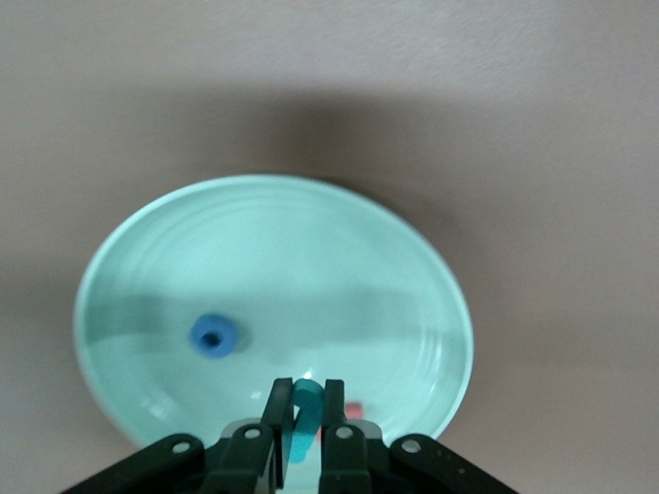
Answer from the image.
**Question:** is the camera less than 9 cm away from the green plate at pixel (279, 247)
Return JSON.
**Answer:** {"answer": false}

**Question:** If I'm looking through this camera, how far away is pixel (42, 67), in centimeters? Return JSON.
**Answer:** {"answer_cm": 17.2}

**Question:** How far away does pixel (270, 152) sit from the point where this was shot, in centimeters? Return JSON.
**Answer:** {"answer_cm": 18.5}

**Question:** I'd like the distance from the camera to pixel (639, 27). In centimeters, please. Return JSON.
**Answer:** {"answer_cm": 16.0}

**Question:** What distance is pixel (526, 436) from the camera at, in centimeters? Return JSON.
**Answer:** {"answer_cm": 25.4}

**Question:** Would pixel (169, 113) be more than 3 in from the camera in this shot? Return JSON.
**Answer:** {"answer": true}

